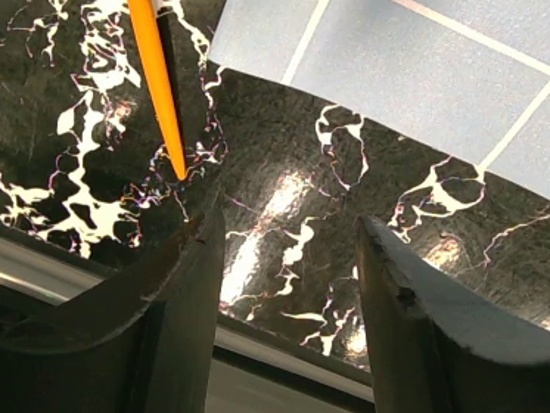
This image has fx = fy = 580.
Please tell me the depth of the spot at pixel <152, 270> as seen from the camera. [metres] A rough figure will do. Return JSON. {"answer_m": 0.10}
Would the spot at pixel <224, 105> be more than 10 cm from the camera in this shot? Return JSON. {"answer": true}
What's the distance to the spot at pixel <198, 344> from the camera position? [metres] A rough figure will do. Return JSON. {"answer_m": 0.12}
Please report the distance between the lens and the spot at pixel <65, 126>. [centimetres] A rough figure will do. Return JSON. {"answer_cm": 24}
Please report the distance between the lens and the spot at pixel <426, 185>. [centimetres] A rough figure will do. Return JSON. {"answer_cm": 23}
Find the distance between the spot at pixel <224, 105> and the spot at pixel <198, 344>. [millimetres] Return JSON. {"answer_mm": 121}
